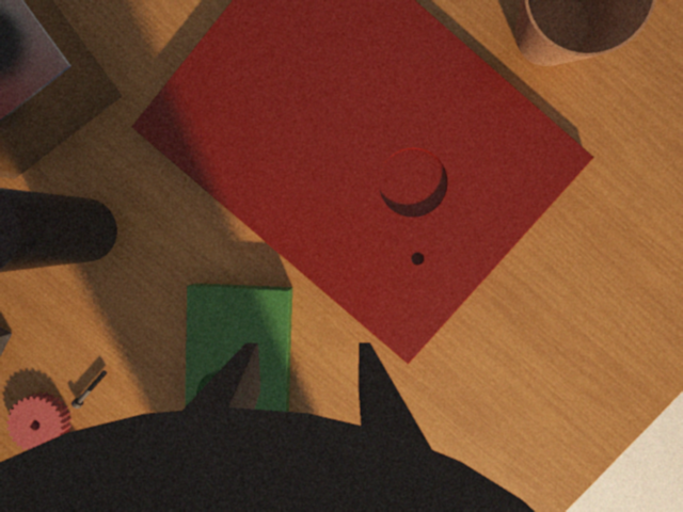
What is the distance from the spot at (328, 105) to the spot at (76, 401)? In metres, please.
roughly 0.212m
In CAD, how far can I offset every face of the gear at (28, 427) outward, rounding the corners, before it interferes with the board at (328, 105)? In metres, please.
roughly 0.145m
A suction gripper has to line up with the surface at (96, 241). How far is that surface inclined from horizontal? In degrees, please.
roughly 90°
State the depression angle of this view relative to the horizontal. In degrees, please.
roughly 86°
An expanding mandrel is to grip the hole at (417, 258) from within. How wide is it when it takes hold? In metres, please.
roughly 0.007m
